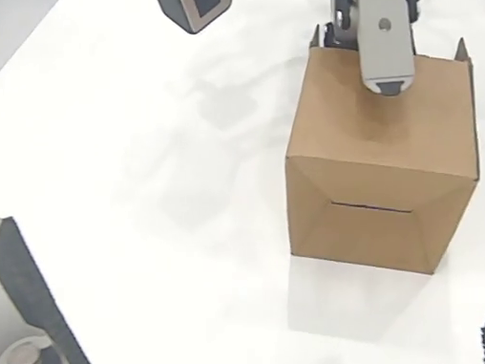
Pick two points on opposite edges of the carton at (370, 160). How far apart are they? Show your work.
True span ≈ 8.2 cm
Endpoints: (285, 163), (477, 158)
Apparent span = √((477 − 285)² + (163 − 158)²) = 192 px
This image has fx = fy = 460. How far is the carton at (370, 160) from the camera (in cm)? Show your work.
Distance from the camera = focal length × true span / apparent span = 460 × 8.2 / 192 = 19.6 cm
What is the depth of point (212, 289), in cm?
25.1
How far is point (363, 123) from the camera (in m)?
0.20
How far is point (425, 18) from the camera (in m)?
0.39
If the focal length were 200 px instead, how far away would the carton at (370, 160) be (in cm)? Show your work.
Distance from the camera = focal length × true span / apparent span = 200 × 8.2 / 192 = 8.5 cm
